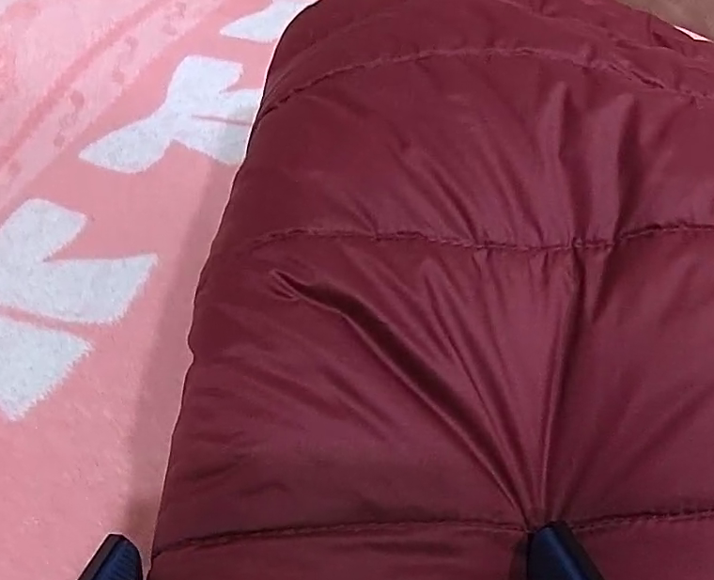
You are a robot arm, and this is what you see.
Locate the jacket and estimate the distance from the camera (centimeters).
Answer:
[568, 342], 10.8 centimetres
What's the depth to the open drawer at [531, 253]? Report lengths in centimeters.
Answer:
I can't see the open drawer here.
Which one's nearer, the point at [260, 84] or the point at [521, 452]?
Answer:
The point at [521, 452] is in front.
